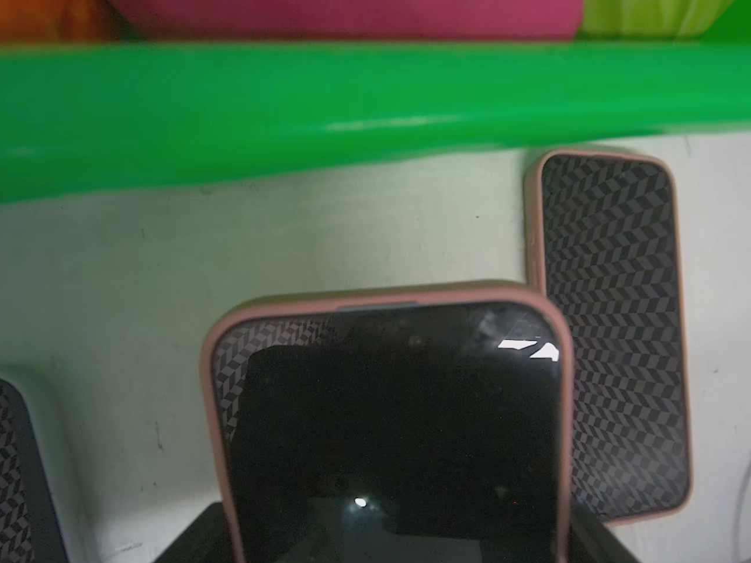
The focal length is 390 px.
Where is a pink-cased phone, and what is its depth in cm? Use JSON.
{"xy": [391, 430], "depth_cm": 7.5}
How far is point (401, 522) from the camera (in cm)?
7.7
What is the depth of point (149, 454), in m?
0.131
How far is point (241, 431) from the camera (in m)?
0.076
